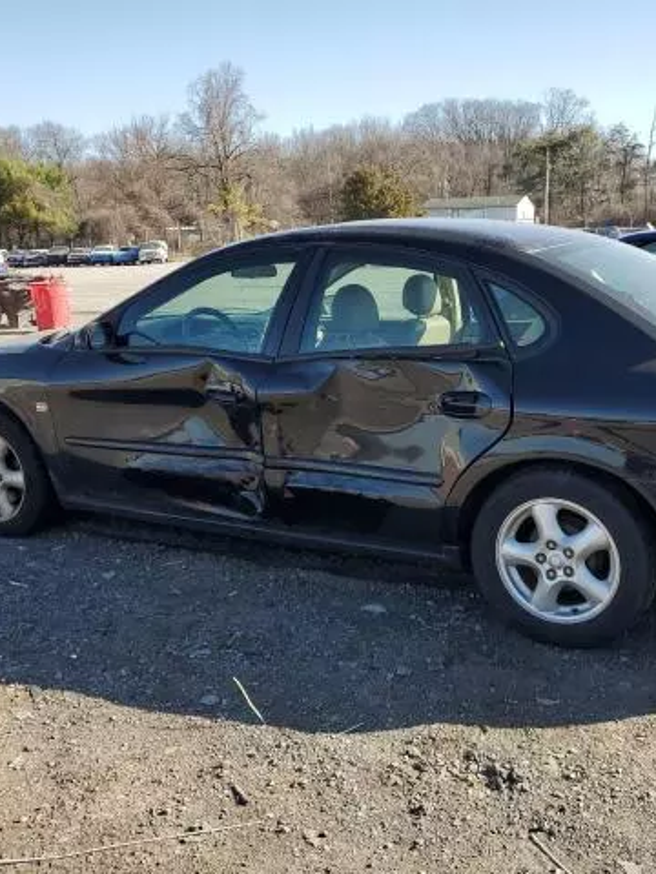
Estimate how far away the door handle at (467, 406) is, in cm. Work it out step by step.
Edges: (438, 404), (489, 404)
Actual span ≈ 19.2 cm
Span in pixels = 489 − 438 = 51 px
Focal length ≈ 900 px
Distance = focal length × actual span / span in pixels = 900 × 19.2 / 51 = 338.8 cm
